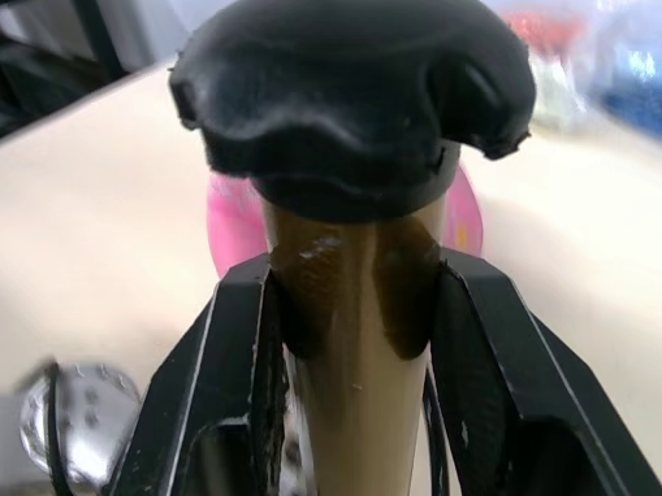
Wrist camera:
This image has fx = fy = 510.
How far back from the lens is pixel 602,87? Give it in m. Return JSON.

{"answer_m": 0.512}

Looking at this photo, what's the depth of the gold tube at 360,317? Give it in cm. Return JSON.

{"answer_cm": 7.9}

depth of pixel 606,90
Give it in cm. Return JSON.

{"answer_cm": 51.4}

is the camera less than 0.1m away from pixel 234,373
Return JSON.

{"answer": true}

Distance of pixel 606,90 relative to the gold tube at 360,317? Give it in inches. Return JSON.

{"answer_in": 21.2}

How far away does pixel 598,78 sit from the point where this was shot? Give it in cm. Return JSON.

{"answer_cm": 51.1}

